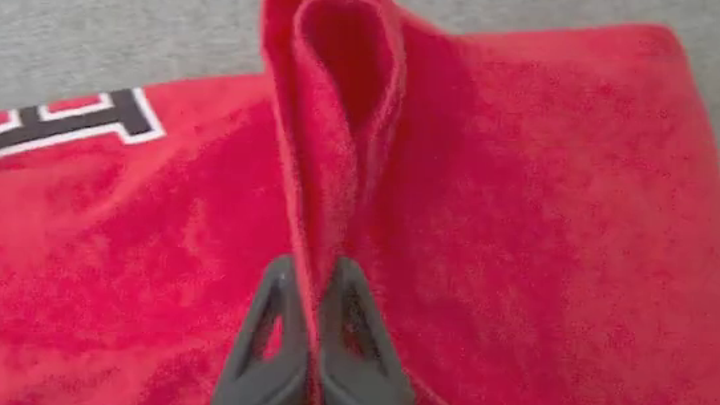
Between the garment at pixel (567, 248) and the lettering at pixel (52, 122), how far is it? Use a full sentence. The Euclidean distance from the lettering at pixel (52, 122) to the garment at pixel (567, 248) measures 13.2 cm.
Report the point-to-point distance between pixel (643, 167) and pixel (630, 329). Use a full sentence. The straight-line distance between pixel (643, 167) and pixel (630, 329) is 3.4 cm.
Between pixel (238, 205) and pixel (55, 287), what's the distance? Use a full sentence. Measured in 3D, the distance from pixel (238, 205) to pixel (55, 287) is 5.2 cm.
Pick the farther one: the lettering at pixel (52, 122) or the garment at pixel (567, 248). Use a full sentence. Depth comparison of the lettering at pixel (52, 122) and the garment at pixel (567, 248): the farther is the lettering.
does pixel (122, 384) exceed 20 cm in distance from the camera nope
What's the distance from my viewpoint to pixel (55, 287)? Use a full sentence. Relative to the camera, pixel (55, 287) sits at a depth of 16.0 cm.
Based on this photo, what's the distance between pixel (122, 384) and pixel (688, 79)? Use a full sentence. Measured in 3D, the distance from pixel (122, 384) to pixel (688, 79) is 14.5 cm.
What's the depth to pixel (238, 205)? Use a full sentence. In this image, the depth of pixel (238, 205) is roughly 15.5 cm.
